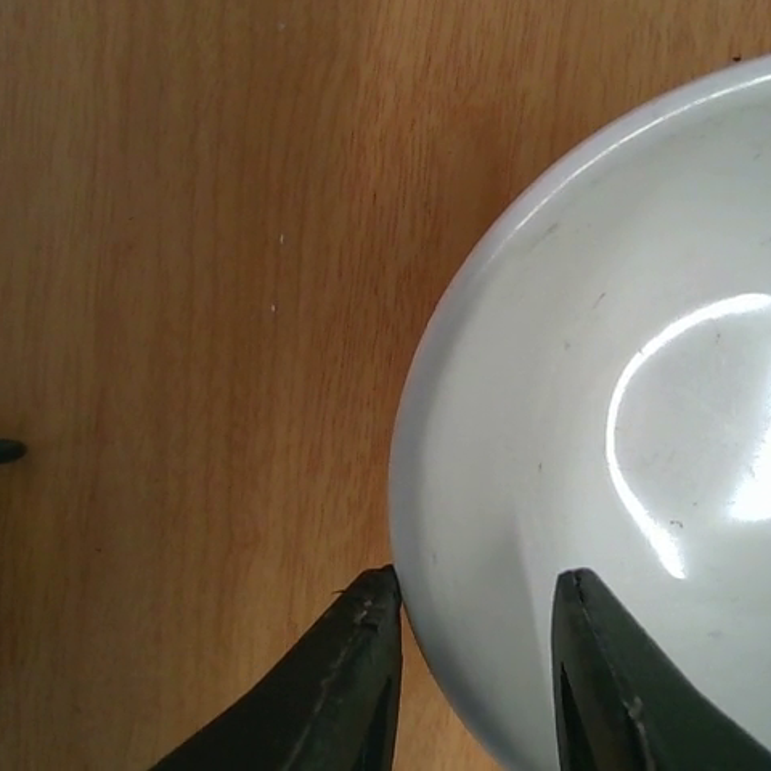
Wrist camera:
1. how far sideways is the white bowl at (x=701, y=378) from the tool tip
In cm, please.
right 4.8 cm
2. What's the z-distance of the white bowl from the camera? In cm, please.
13.5 cm
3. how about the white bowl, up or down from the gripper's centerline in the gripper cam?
up
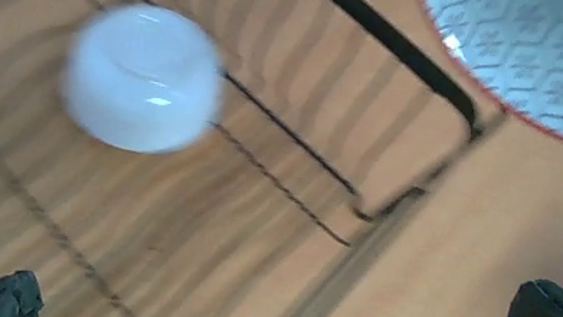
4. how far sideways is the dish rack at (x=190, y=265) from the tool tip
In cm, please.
left 5.9 cm
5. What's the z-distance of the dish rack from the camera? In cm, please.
38.9 cm
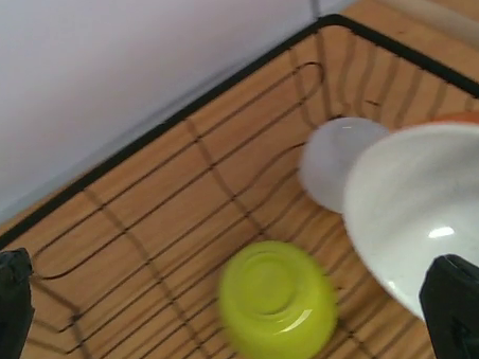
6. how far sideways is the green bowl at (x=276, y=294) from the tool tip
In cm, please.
right 4.1 cm
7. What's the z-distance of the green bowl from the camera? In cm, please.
35.4 cm
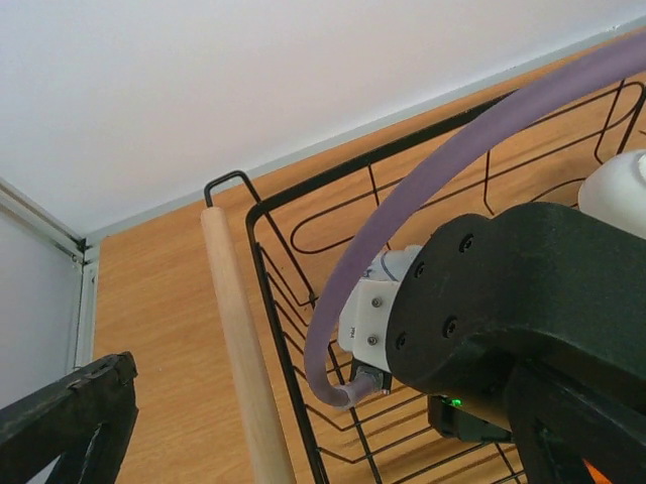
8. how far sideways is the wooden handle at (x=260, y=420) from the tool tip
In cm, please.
left 3.1 cm
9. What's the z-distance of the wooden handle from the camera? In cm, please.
19.5 cm
